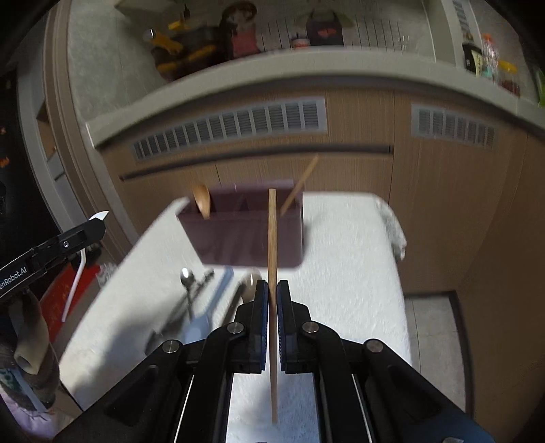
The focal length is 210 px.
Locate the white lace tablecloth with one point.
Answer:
[347,272]

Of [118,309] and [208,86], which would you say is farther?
[208,86]

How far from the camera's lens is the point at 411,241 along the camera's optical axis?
51.6 cm

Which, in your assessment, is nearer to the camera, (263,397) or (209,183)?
(263,397)

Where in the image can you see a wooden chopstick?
(272, 238)

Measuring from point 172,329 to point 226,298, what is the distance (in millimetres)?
94

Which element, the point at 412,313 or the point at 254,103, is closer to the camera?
the point at 254,103

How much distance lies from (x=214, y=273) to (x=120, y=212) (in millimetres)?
661

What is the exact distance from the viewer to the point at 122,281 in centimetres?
34.6

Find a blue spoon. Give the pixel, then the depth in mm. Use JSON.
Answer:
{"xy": [218, 290], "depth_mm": 300}

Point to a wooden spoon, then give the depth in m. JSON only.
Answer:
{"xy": [201, 201], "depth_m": 0.336}

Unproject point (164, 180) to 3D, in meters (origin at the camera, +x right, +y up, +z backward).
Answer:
(-0.339, 0.161, -0.587)

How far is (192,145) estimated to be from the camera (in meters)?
0.50

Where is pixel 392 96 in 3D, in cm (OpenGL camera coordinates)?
(25.1, 27.9, -31.6)

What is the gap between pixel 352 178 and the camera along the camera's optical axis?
1.499ft

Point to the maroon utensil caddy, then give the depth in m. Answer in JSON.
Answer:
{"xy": [245, 238], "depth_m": 0.293}

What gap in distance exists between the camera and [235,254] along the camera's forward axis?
31.9 cm

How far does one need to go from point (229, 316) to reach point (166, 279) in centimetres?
15.3

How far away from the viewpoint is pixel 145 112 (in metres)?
0.42

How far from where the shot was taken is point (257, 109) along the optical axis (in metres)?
0.41

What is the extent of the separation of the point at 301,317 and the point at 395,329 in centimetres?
20.2

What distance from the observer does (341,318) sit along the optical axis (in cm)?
24.0

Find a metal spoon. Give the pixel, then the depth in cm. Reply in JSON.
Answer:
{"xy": [186, 278], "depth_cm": 32.7}
